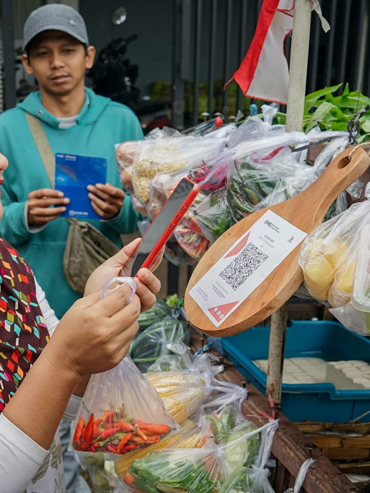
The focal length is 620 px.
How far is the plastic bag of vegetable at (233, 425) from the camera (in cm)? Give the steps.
Edges: (214, 441), (253, 423)
Actual size ≈ 10.6 cm
Size in pixels = sqrt((253 - 214)^2 + (441 - 423)^2) = 43 px
Depth = focal length * actual size / size in pixels = 620 * 10.6 / 43 = 152.8 cm
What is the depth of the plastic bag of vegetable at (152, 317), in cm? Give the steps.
Edges: (137, 321), (167, 305)
Actual size ≈ 11.8 cm
Size in pixels = sqrt((167 - 137)^2 + (321 - 305)^2) = 34 px
Depth = focal length * actual size / size in pixels = 620 * 11.8 / 34 = 215.2 cm
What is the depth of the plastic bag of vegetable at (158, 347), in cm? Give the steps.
Edges: (132, 359), (185, 323)
Actual size ≈ 20.8 cm
Size in pixels = sqrt((185 - 132)^2 + (359 - 323)^2) = 64 px
Depth = focal length * actual size / size in pixels = 620 * 20.8 / 64 = 201.5 cm
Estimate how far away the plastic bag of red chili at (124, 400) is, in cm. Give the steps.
Edges: (75, 422), (176, 422)
Actual size ≈ 22.0 cm
Size in pixels = 176 - 75 = 101 px
Depth = focal length * actual size / size in pixels = 620 * 22.0 / 101 = 135.0 cm
